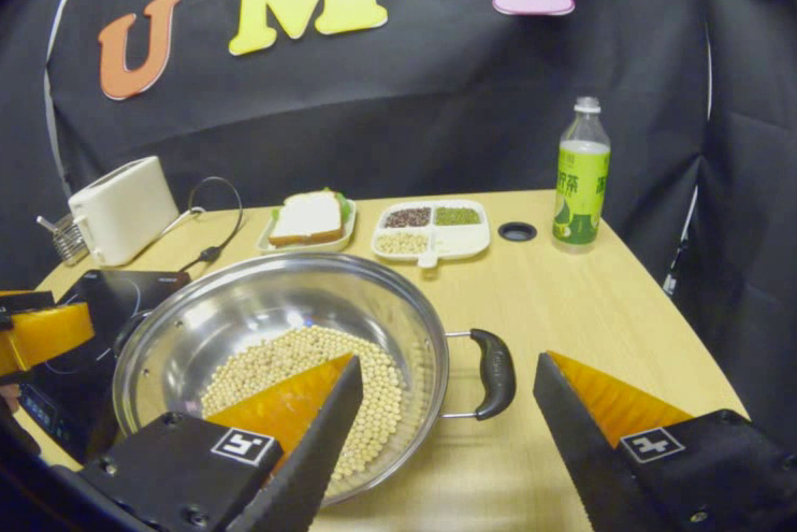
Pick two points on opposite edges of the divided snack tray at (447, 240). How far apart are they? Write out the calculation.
Real size ≈ 16.2 cm
Edges: (372, 237), (489, 230)
Size in the image = √((489 - 372)² + (237 - 230)²) = 117 px
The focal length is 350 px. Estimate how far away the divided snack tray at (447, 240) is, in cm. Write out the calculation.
Distance = focal length × real size / size in the image = 350 × 16.2 / 117 = 48.5 cm
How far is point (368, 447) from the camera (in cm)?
19.1
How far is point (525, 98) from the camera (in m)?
0.655
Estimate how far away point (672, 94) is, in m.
0.603
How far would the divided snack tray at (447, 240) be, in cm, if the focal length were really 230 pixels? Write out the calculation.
Distance = focal length × real size / size in the image = 230 × 16.2 / 117 = 31.8 cm
